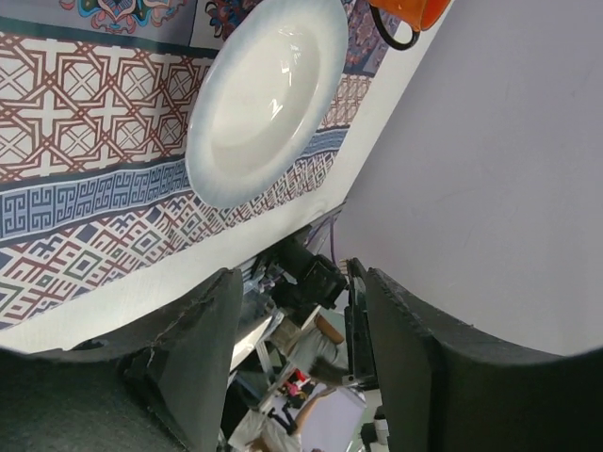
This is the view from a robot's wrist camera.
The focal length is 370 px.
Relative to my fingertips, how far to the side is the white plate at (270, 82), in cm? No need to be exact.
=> left by 3 cm
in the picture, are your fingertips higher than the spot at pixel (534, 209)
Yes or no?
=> no
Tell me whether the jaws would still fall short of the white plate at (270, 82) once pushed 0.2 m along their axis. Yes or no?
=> yes
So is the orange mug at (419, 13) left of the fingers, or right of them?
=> right
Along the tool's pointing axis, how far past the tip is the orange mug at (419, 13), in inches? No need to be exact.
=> 12 in
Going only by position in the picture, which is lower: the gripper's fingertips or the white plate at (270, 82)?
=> the gripper's fingertips
